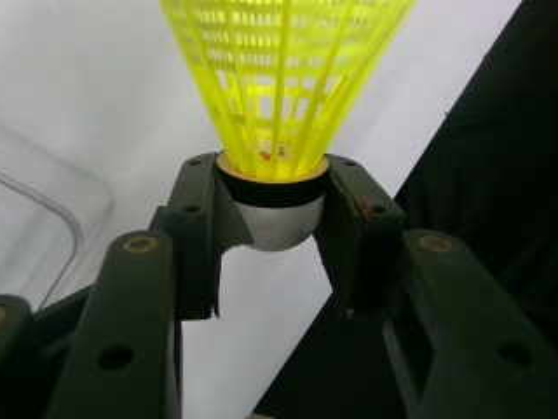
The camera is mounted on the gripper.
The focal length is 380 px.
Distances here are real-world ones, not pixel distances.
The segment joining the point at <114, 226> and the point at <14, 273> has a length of 0.047 m.
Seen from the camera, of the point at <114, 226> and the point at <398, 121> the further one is the point at <398, 121>.
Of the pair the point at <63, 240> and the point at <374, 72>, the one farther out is the point at <374, 72>.
